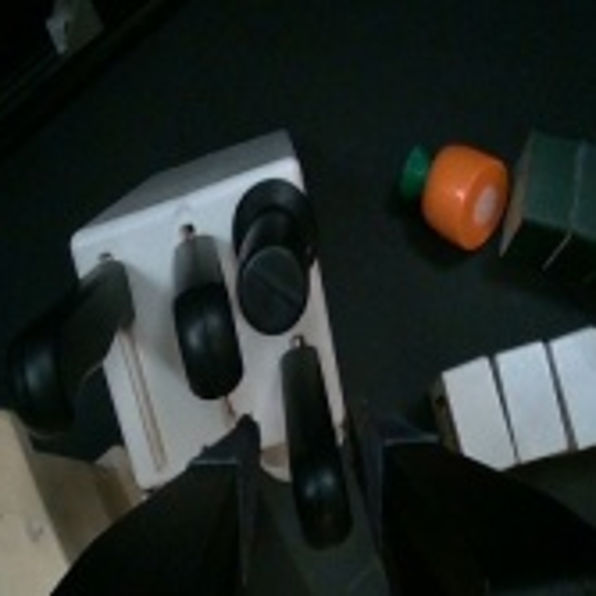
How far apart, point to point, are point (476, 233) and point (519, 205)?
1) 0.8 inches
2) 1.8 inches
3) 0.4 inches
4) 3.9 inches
1
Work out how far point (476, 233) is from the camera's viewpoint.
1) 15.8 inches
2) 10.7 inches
2
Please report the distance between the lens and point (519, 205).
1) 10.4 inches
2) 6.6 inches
1
